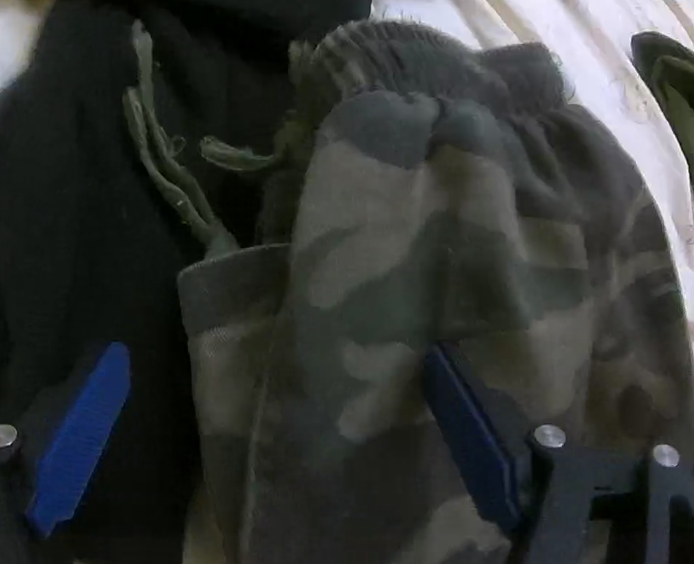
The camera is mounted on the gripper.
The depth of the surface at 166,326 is 5.7 inches.
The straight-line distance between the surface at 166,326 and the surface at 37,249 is 2.1 inches.
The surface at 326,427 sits 4.3 inches from the camera.
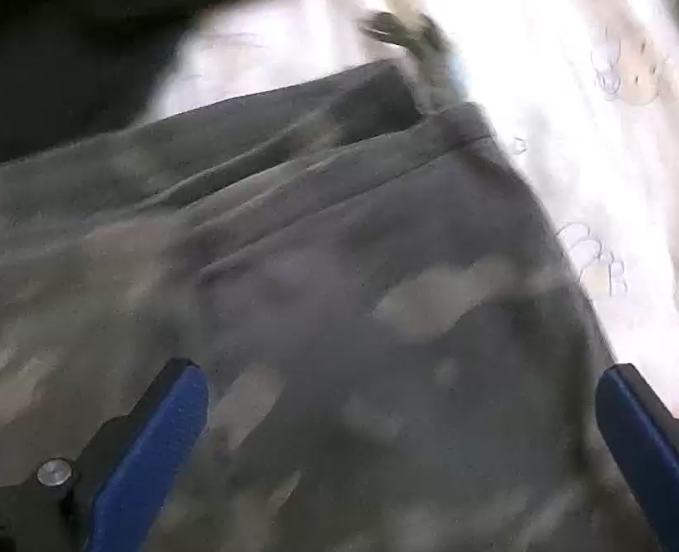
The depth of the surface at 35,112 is 10.7 inches.
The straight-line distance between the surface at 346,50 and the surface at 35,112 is 8.1 inches.
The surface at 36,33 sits 10.5 inches from the camera.
